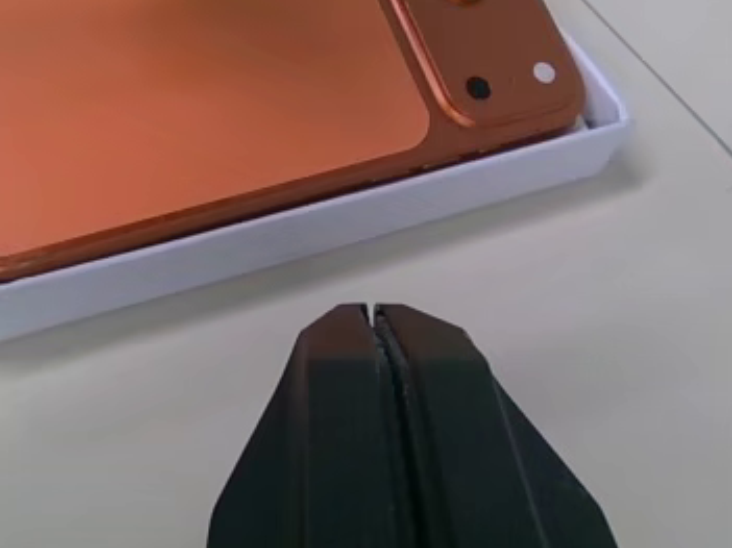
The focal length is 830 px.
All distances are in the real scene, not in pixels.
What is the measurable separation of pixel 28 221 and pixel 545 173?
0.135 metres

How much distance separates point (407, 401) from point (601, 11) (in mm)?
247

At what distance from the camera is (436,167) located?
0.207m

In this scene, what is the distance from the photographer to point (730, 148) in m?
0.259

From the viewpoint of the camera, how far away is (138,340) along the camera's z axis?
18.5cm

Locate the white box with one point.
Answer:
[265,238]

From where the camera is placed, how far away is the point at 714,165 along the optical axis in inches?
9.98

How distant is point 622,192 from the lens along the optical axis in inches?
9.48

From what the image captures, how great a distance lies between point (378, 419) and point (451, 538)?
0.044 ft

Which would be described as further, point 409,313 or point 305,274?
point 305,274

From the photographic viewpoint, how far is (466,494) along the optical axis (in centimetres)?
6.4

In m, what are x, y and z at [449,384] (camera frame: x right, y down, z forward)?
(0.007, 0.010, 0.075)

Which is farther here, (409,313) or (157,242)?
(157,242)

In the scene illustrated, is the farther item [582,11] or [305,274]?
[582,11]

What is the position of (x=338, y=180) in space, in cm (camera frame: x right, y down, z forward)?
(-0.7, -2.2, 19.2)

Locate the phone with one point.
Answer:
(192, 67)

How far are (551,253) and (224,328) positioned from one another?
0.295 ft

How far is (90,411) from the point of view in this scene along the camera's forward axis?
0.572 ft

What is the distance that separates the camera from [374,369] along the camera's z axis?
0.254ft
